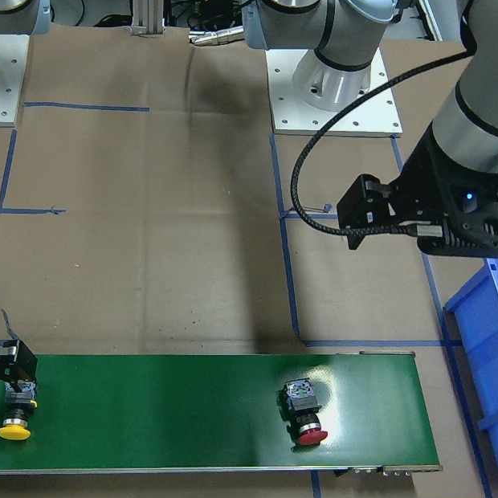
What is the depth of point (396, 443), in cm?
72.6
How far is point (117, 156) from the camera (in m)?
1.030
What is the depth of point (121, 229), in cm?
95.2
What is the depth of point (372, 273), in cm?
94.1
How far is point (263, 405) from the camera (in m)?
0.748
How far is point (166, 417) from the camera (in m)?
0.738
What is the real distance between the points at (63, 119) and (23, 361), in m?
0.588
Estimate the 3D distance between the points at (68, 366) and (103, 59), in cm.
68.8
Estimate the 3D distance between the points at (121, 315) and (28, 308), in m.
0.147
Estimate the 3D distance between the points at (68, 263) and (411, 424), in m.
0.562
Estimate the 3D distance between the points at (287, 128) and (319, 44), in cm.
16.5
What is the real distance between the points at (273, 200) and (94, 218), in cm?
31.8
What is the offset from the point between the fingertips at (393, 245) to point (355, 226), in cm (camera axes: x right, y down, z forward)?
-5.4, -1.7, -4.4
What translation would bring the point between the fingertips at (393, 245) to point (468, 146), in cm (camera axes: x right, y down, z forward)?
-1.2, -6.9, -18.5
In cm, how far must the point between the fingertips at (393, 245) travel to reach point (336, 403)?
25.8
